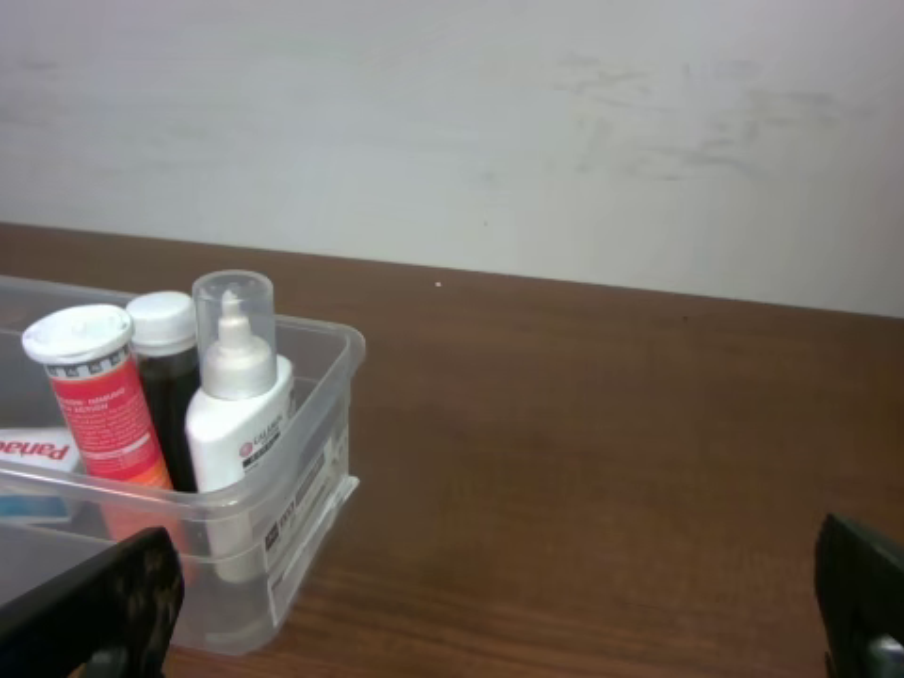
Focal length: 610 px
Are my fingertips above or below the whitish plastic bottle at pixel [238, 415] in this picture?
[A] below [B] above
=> A
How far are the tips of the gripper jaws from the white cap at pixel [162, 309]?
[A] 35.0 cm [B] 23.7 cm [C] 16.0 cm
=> B
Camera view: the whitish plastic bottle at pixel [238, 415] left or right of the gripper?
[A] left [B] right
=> A
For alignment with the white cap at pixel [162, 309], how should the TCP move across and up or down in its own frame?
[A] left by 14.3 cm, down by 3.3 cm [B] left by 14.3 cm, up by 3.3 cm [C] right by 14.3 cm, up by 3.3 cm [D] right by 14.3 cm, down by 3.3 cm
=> A
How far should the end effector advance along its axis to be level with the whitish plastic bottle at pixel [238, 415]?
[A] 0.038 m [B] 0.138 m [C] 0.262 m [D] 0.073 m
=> B
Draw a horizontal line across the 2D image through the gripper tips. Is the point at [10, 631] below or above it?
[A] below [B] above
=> A
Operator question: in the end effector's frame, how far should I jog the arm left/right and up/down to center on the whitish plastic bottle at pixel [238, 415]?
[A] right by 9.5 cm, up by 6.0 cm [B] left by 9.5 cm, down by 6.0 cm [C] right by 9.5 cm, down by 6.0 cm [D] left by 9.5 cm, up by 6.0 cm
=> B
